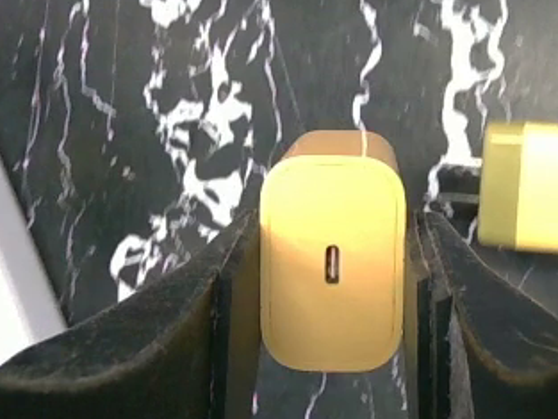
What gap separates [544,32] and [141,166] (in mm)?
175

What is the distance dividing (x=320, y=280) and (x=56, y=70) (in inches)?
9.03

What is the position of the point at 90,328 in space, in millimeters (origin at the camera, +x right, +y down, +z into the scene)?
(-22, 14, 89)

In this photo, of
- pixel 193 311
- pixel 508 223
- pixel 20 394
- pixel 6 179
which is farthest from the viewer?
pixel 6 179

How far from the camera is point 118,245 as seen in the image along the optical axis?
0.318 m

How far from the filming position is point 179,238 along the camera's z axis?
1.001 feet

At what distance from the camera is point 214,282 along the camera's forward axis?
105 mm

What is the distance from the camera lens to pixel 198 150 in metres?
0.298

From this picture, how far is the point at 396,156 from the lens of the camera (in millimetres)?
262

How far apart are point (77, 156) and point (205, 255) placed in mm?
223

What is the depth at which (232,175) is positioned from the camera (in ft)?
0.959

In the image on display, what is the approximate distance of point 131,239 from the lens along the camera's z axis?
0.315 metres

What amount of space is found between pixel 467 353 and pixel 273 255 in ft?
0.223

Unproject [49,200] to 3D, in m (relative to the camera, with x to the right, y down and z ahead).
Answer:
(-0.102, -0.005, 0.332)

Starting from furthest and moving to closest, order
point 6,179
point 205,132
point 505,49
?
point 6,179, point 205,132, point 505,49

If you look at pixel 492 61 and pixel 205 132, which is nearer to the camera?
pixel 492 61

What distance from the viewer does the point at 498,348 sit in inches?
2.90

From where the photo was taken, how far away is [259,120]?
0.285 meters

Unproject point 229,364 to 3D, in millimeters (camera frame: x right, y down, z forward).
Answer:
(-7, 23, 110)

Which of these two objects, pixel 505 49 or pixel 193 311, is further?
pixel 505 49

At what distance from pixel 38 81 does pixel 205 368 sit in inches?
10.45

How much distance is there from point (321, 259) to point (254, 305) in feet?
0.052
